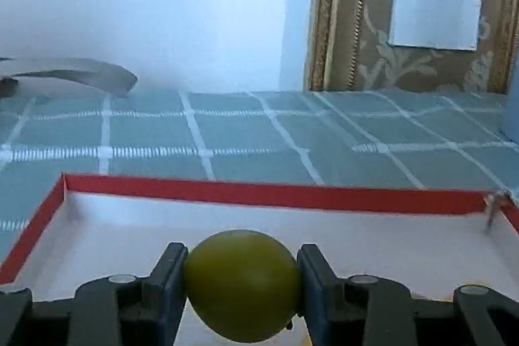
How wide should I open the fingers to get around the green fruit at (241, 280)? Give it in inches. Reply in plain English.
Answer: The real width of the green fruit at (241, 280) is roughly 1.2 in.
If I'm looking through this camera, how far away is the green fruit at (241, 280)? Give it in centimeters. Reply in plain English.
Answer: The range from the camera to the green fruit at (241, 280) is 12.6 cm.
